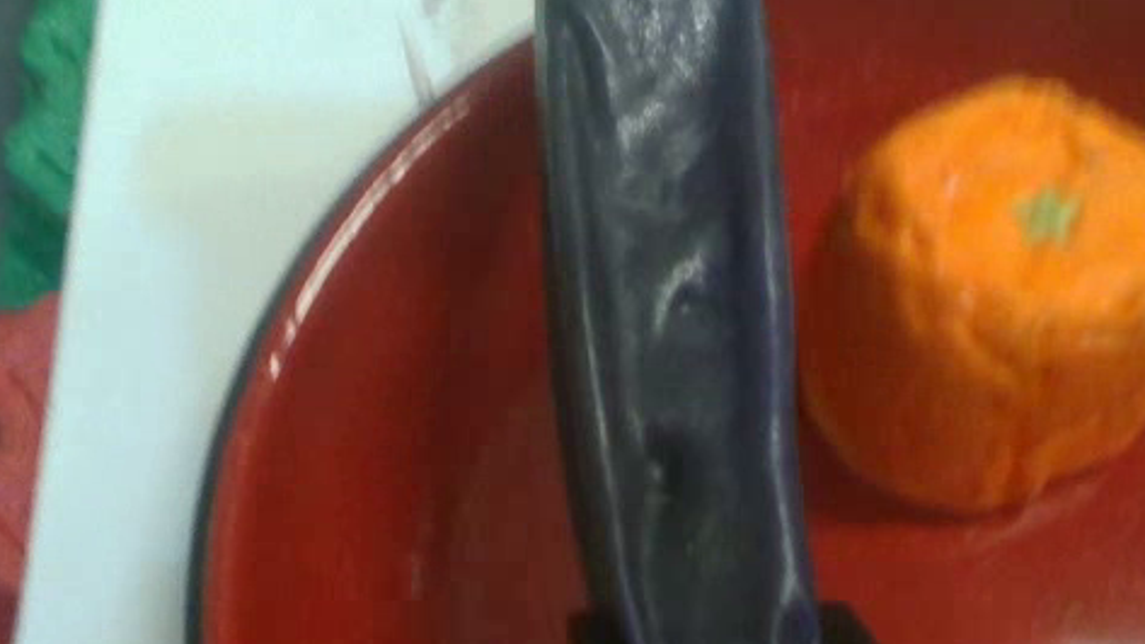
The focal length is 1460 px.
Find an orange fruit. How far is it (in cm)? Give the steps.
Pixel: (1008, 296)
Edge pixels: (889, 492), (1107, 110)
Size in the image = √((1107 − 889)² + (492 − 110)²) = 440 px
True size ≈ 6.9 cm
Depth = focal length × true size / size in the image = 1460 × 6.9 / 440 = 22.9 cm
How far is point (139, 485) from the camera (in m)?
0.278
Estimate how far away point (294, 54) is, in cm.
31.7
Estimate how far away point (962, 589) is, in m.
0.251
